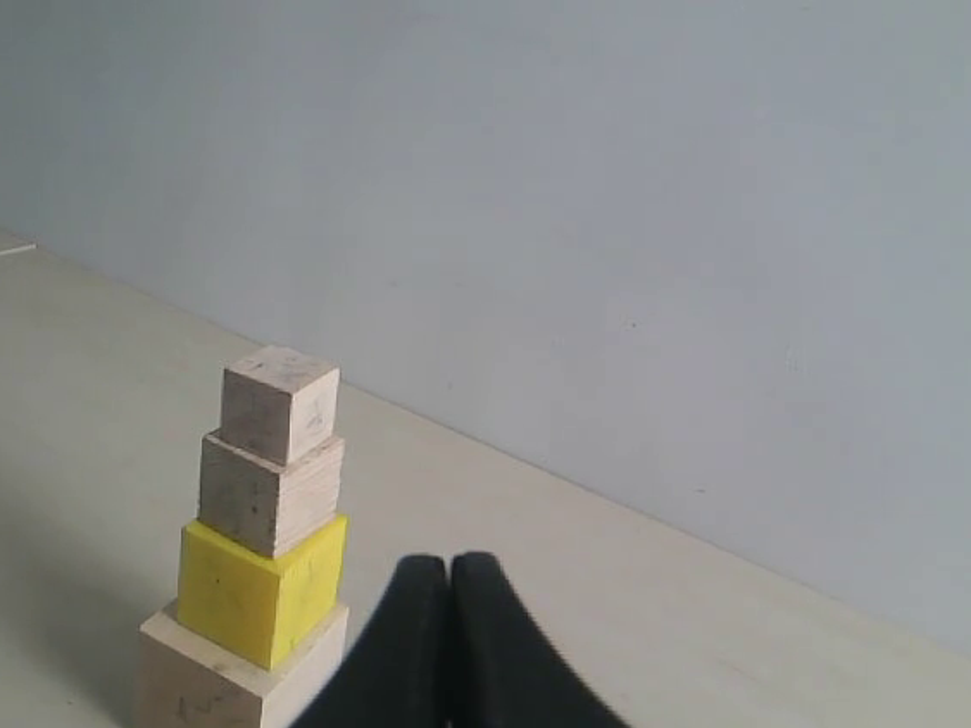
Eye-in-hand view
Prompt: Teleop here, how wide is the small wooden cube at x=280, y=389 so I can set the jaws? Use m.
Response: 0.055 m.

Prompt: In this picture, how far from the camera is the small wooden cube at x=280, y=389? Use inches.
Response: 15.1 in.

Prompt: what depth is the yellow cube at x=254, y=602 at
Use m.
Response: 0.421 m.

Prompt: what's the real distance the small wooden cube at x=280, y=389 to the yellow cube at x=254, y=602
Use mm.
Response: 114 mm.

